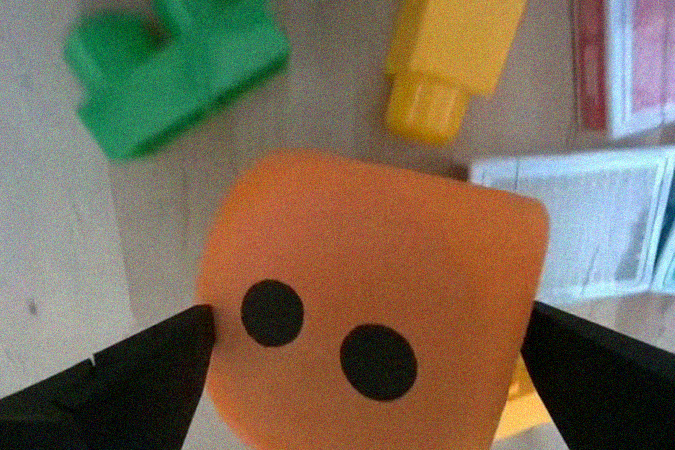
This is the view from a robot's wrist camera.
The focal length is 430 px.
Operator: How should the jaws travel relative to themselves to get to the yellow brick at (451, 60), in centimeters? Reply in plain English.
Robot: I'd say 2.9cm right, 6.3cm up and 4.5cm forward.
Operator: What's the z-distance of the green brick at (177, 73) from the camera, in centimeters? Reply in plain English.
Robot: Looks like 11.7cm.
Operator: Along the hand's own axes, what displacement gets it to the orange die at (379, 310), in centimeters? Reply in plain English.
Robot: The move is 0.2cm right, 1.0cm up and 1.5cm back.
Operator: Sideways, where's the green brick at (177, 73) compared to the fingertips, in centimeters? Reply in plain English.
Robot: I'd say 5.0cm left.
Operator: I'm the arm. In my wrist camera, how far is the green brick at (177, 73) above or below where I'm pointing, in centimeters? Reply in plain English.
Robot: Approximately 5.9cm up.
